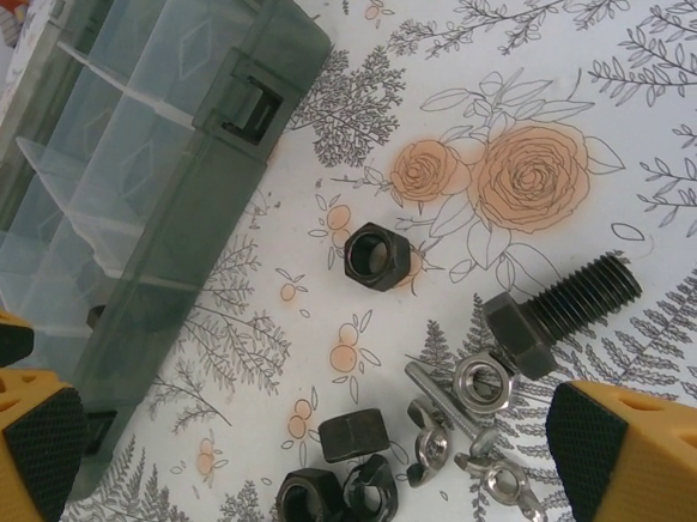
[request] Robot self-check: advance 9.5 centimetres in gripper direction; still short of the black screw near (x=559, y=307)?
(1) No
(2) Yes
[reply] (1)
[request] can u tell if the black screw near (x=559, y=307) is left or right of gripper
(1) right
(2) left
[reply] (1)
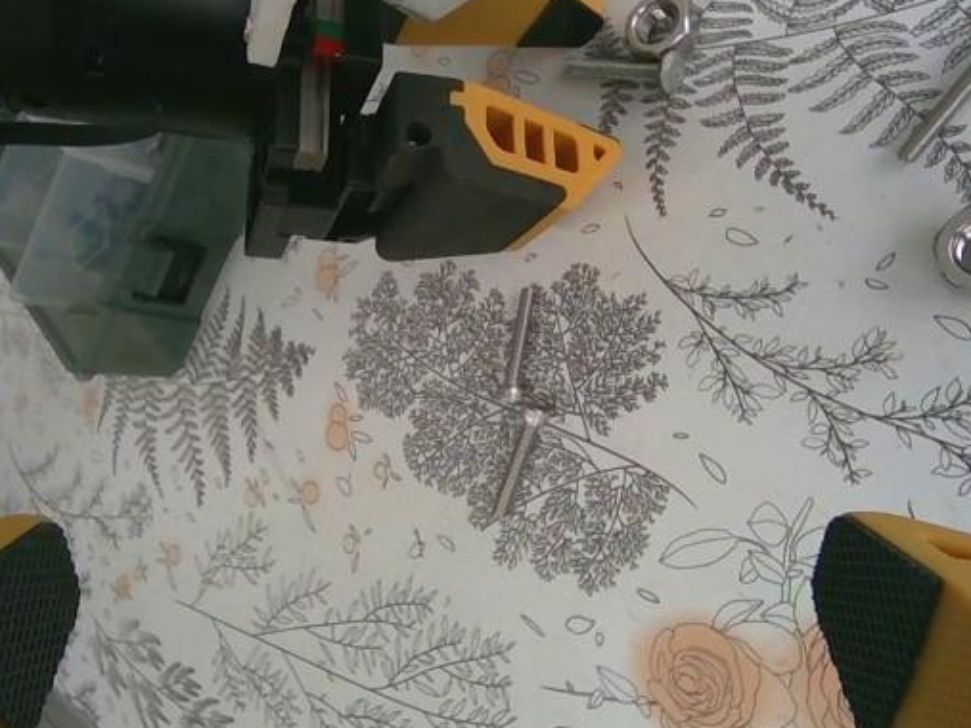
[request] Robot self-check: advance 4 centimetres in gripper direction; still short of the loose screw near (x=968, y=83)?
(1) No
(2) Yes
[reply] (2)
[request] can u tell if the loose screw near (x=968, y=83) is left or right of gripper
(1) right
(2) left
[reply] (1)
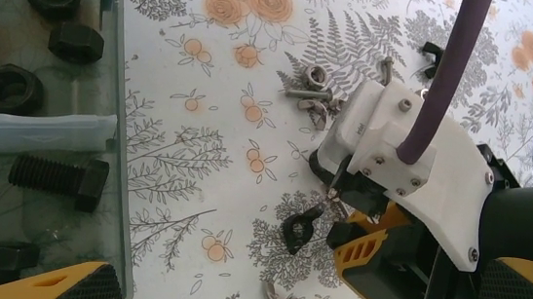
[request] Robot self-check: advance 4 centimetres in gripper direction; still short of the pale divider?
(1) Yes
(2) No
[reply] (1)
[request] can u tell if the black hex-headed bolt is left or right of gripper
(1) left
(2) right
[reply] (1)
